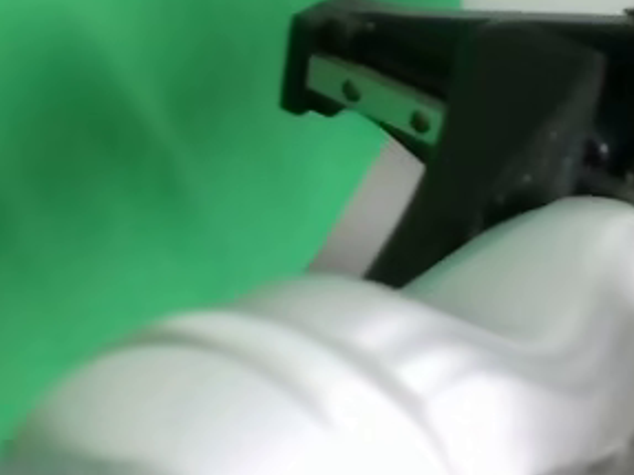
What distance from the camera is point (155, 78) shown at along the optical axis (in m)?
0.503

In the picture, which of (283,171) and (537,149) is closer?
(537,149)

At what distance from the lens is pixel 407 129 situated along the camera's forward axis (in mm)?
258

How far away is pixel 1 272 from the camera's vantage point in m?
0.434

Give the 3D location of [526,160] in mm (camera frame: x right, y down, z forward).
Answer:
(32, -12, 201)

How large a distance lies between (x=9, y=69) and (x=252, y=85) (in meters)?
0.138

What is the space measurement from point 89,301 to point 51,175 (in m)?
0.046

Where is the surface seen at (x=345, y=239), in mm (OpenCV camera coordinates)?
(13, 1, 624)

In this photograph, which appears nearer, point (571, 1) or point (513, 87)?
point (513, 87)

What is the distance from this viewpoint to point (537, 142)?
20.3 cm

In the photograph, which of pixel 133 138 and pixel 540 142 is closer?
pixel 540 142

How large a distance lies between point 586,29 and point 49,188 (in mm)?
253

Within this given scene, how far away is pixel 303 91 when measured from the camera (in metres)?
0.274

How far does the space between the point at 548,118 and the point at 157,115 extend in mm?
315

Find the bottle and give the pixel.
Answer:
(403, 431)

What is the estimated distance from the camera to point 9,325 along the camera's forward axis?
0.436 metres

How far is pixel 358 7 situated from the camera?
265mm

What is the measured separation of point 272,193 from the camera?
0.566 metres
